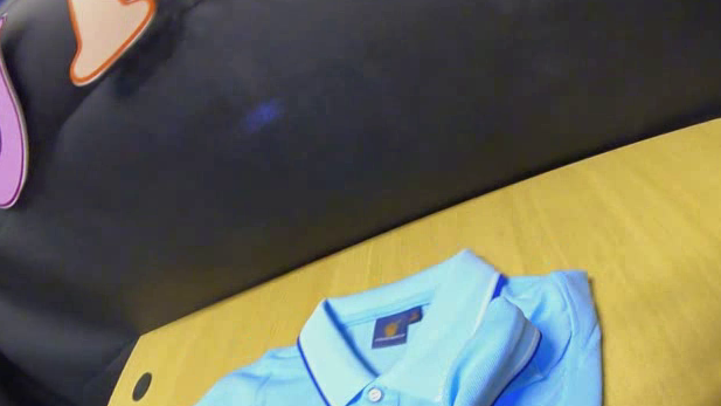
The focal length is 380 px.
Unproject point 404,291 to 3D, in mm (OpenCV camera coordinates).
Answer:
(33, 77, 279)

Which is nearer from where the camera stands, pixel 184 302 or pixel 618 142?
pixel 618 142

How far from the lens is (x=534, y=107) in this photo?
0.940 ft

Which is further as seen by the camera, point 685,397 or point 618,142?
point 618,142

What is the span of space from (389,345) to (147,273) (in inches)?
13.82

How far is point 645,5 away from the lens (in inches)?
8.59

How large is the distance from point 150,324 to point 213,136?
0.353 metres

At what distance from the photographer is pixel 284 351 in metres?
0.296

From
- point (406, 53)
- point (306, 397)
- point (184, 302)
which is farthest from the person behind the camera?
point (184, 302)

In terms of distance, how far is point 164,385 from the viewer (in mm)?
350

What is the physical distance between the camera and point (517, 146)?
0.308 meters

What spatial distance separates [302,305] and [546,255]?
226 millimetres

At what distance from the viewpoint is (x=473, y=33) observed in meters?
0.259

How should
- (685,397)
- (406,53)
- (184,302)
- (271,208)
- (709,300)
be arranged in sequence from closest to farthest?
(685,397), (709,300), (406,53), (271,208), (184,302)

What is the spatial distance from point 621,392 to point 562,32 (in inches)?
11.80

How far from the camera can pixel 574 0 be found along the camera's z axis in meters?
0.231

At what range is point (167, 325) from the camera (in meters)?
0.470

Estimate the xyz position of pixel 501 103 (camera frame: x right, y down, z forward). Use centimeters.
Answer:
(11.2, -9.8, 28.8)

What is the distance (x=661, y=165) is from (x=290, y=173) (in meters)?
0.329

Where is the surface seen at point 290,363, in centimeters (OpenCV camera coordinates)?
(-6.5, 14.5, 28.1)

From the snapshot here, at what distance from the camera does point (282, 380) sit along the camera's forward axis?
26.8 cm

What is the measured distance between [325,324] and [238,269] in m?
0.167

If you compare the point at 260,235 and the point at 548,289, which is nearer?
the point at 548,289
